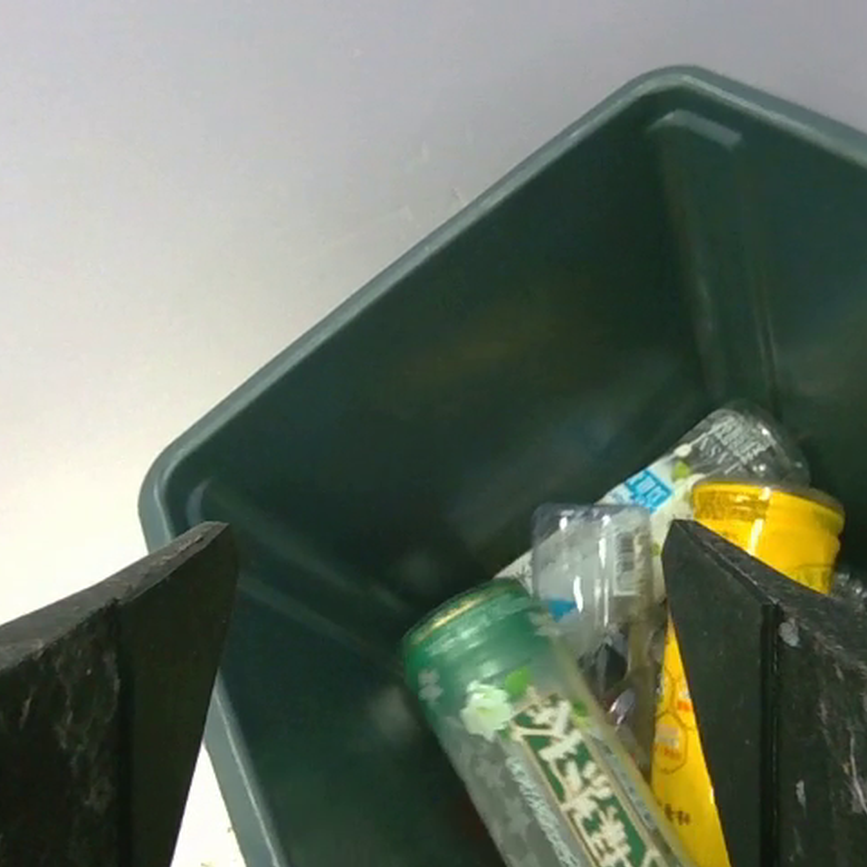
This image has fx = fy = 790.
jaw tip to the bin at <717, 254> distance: 0.243 metres
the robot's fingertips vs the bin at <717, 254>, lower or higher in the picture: lower
